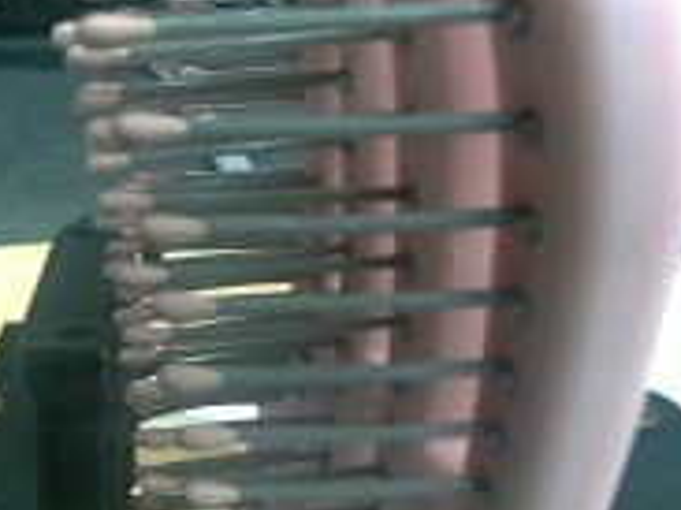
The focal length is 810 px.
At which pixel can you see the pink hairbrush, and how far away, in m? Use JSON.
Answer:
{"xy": [496, 273], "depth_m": 0.060}

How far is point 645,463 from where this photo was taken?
7.5cm

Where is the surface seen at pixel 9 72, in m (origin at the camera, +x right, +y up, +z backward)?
(-0.691, 0.385, -1.598)

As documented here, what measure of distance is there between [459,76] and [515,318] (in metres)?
0.017

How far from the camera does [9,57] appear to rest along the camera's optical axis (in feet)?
5.384

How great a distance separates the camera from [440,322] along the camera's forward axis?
63 millimetres

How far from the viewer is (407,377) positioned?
65 millimetres

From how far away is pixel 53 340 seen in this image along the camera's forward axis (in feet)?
0.258

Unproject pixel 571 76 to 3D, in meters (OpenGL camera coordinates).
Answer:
(0.014, 0.011, -0.053)

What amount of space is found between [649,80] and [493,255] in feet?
0.048

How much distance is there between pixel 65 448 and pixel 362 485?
31 millimetres

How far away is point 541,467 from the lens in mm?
64

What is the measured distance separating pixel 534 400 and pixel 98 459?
42mm

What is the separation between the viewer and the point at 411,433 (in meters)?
0.066

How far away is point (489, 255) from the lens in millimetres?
60
